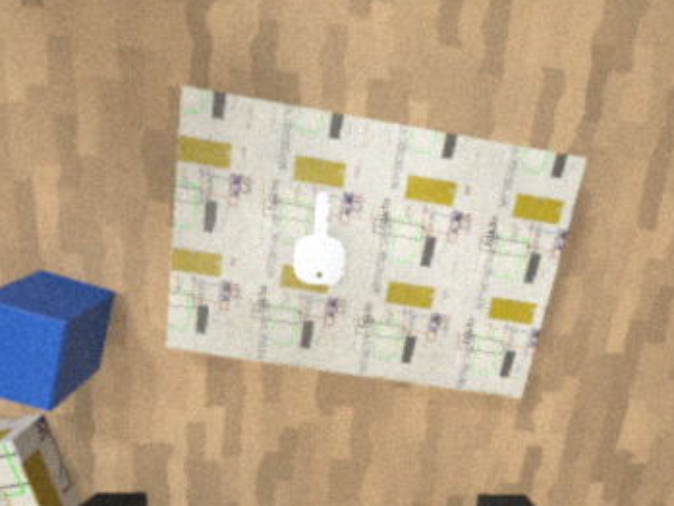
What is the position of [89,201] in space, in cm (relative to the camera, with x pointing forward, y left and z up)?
(29.1, 13.4, 2.8)

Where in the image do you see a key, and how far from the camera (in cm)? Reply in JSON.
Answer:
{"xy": [319, 250], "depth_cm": 26.4}

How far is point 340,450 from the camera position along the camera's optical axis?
1.047 ft

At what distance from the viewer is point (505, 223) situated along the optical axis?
256mm

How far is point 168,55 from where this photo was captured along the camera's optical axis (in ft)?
0.88

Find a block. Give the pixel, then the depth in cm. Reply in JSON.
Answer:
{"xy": [37, 338], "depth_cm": 25.8}

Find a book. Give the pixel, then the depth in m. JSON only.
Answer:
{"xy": [402, 232], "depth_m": 0.261}

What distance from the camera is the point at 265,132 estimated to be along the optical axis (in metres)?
0.26

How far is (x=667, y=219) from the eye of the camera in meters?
0.27

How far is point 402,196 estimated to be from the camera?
0.843 ft

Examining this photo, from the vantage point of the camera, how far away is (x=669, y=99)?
25.3 cm

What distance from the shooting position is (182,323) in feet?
0.93
